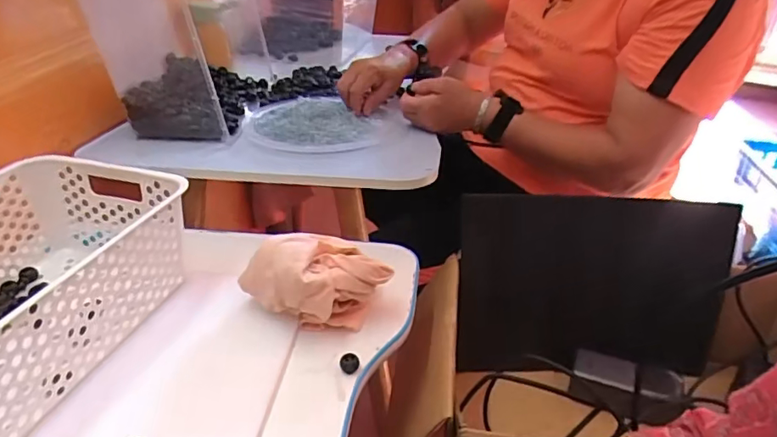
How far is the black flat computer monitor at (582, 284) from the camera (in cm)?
71.1
